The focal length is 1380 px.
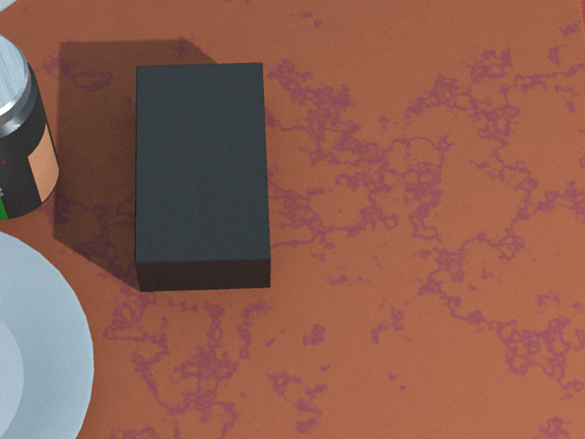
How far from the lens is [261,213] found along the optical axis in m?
0.845

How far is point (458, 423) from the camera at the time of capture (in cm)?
83.4

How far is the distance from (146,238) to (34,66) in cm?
18.0

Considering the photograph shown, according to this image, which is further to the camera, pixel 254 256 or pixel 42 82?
pixel 42 82

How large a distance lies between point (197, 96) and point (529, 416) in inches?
11.35

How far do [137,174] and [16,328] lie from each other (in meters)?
0.121

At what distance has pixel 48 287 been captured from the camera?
850 mm

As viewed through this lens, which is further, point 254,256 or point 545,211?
point 545,211

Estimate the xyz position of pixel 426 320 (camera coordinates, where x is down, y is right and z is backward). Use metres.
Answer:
(0.063, 0.084, -0.864)

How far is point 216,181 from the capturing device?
0.855 m

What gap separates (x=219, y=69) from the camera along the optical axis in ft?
2.925

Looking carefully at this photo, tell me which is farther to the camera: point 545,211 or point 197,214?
point 545,211

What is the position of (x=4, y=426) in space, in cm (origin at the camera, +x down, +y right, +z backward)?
(12.4, -17.2, -82.3)

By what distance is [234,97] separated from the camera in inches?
34.72

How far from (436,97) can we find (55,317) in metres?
0.297

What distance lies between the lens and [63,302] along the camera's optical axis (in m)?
0.845

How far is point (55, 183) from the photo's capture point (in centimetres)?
89.3

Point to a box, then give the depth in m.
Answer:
[201,178], 0.855 m
